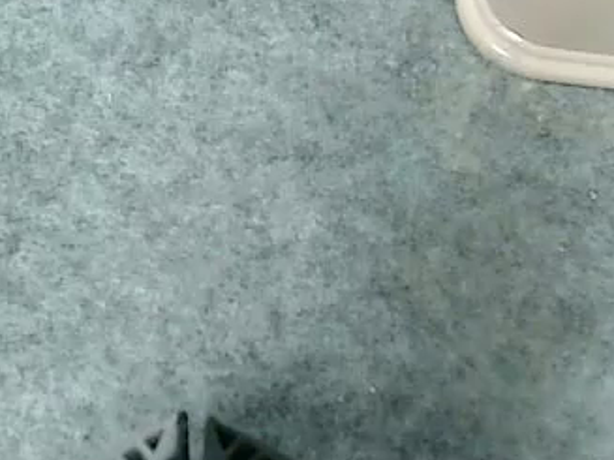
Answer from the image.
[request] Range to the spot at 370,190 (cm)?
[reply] The camera is separated from the spot at 370,190 by 16.6 cm.
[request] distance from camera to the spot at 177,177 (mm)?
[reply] The camera is separated from the spot at 177,177 by 161 mm.
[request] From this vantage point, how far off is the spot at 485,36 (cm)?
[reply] In camera coordinates, the spot at 485,36 has a depth of 17.6 cm.
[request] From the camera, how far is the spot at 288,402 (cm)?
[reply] The camera is separated from the spot at 288,402 by 15.3 cm.
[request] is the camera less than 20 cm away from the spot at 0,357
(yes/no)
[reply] yes
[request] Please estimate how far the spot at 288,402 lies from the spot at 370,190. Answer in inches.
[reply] The spot at 288,402 and the spot at 370,190 are 1.7 in apart.
